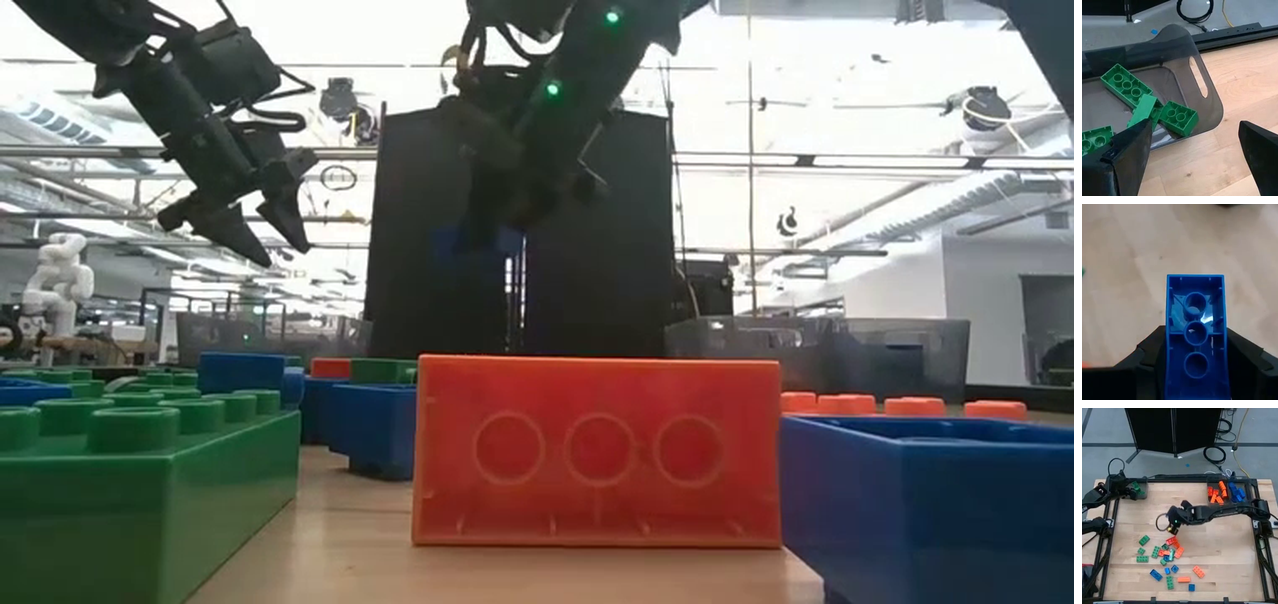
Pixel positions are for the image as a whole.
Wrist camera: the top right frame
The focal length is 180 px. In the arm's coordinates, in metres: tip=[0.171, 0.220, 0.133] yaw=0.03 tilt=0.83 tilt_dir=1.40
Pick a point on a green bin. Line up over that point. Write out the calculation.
Green bin: pixel (1209, 111)
Where the gripper would land: (1167, 160)
Error right in the image ≈ 0.043 m
Error up in the image ≈ 0.051 m
Image right, in the arm's axes = (cos(yaw), sin(yaw)) = (cos(0.03), sin(0.03)) = (1.000, 0.030)
Image up, in the arm's axes = (-sin(yaw), cos(yaw)) = (-0.030, 1.000)
Move = error right × image right + error up × image up = 0.043 × (1.000, 0.030) + 0.051 × (-0.030, 1.000) = (0.041, 0.052) m
Target = tip + move = (0.171, 0.220) + (0.041, 0.052) = (0.212, 0.272) m
Distance to move = √(0.041² + 0.052²) = 0.066 m
Already lined up (within 0.02 m)? 0.066 ≥ 0.02, so no
